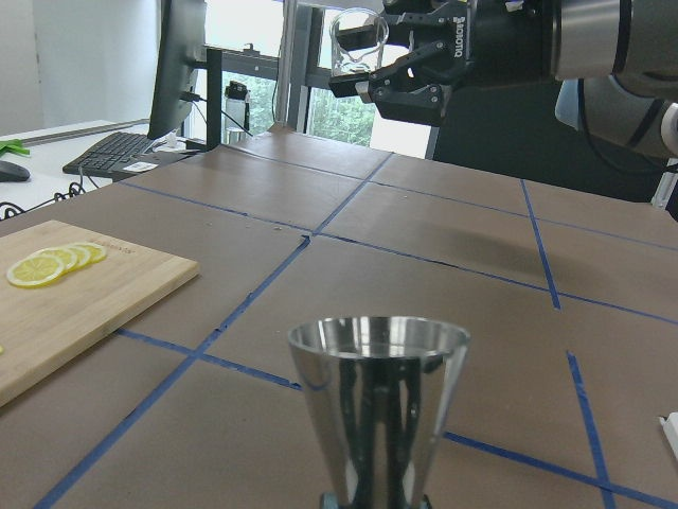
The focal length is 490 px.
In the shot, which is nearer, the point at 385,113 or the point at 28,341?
the point at 385,113

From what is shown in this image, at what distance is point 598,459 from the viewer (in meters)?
0.453

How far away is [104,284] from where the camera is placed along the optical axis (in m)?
0.563

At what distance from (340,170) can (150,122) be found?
46.1cm

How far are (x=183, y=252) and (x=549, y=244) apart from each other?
699 millimetres

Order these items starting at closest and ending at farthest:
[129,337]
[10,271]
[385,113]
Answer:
[385,113] → [129,337] → [10,271]

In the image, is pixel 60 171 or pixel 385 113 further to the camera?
pixel 60 171

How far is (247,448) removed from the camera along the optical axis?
1.329ft

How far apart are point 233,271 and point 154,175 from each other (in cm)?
44.1

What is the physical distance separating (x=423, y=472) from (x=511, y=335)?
51.4cm

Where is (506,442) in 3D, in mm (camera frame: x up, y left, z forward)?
(-172, -155, 457)

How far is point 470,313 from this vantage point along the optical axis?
0.673m

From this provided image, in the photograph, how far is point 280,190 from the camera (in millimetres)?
1044

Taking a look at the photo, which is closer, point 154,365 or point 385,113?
point 385,113

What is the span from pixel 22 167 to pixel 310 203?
2.358 feet

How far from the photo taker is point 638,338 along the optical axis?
0.678 meters

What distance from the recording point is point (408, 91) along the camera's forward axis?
402mm

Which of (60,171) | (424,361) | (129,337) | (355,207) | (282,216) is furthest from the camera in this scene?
(60,171)

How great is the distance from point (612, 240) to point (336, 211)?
61.5 cm

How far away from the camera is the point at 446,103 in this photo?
1.265 feet

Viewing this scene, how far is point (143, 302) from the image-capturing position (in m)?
0.552

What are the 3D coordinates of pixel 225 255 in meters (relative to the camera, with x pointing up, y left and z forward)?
(0.003, 0.167, 0.721)

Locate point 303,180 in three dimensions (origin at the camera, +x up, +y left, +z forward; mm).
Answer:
(175, 83, 1127)
